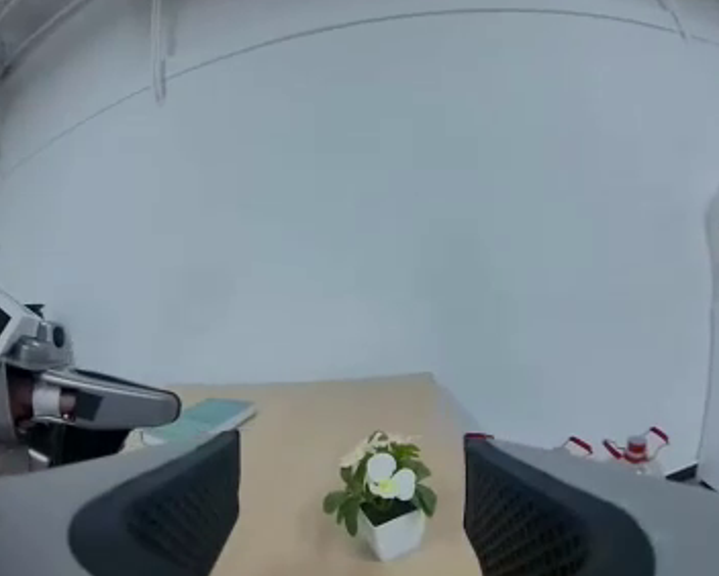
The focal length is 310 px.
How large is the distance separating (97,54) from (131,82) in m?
0.489

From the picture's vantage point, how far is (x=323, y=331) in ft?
3.437

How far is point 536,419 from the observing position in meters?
0.963

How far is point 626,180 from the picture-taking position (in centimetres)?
90.5

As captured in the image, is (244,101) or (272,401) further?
(244,101)

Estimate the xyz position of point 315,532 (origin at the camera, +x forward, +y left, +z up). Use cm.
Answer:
(33.7, 5.5, -31.9)

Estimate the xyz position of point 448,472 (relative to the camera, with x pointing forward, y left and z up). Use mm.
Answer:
(439, -144, -293)

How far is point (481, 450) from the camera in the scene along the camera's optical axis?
79 mm

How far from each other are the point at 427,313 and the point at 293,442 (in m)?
0.595

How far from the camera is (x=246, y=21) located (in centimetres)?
106.2

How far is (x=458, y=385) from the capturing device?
99.2 centimetres

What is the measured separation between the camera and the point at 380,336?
1.021 metres

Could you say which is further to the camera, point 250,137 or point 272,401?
point 250,137

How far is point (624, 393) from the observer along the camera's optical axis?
0.922 m

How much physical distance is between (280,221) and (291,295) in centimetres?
26.4

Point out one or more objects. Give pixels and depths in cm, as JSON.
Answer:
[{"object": "plant", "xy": [385, 495], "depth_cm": 27.2}]

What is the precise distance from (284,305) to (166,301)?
21.22 inches
